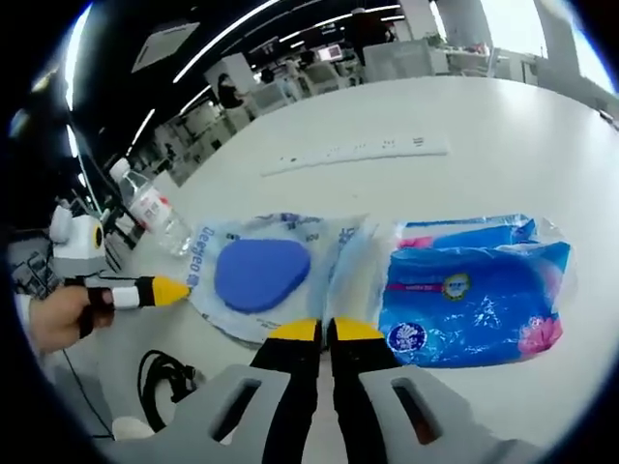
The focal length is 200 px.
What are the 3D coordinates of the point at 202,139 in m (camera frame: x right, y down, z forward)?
(-2.717, -1.970, 3.826)

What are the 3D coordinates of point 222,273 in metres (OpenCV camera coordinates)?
(-0.097, 0.048, 0.183)

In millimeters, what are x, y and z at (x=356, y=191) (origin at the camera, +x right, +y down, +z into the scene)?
(38, -36, 214)

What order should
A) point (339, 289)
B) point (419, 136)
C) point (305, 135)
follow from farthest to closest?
point (305, 135), point (419, 136), point (339, 289)

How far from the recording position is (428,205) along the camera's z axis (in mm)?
166

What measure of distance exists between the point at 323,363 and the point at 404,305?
0.207ft

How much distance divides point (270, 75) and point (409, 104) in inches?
114.63

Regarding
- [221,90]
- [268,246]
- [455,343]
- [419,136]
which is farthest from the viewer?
[221,90]

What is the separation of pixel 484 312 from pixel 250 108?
12.135ft

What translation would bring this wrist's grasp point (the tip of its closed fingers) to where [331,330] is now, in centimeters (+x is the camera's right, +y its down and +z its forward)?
(-0.6, -0.1, -3.2)

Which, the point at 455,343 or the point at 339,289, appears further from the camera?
the point at 339,289

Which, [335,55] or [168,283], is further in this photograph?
[335,55]

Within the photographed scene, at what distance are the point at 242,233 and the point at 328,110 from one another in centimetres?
43.5

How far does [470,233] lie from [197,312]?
26.3cm

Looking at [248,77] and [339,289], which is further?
[248,77]

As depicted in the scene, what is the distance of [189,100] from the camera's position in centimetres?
347.3

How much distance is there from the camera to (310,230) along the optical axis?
0.180 meters

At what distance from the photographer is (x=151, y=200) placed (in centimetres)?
20.9

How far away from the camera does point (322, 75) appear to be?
6.835 ft

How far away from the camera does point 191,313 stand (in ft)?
0.579

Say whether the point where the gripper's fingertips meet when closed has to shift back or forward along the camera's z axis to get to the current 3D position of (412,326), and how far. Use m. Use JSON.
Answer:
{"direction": "back", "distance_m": 0.028}

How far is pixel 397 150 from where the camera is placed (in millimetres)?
243

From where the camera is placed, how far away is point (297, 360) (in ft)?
0.222

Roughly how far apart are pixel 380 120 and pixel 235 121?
11.516 feet

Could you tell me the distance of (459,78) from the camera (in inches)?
17.52

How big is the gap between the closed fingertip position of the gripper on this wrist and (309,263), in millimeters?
44

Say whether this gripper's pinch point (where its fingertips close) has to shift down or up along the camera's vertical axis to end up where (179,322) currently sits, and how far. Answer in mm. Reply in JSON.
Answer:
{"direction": "down", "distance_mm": 56}
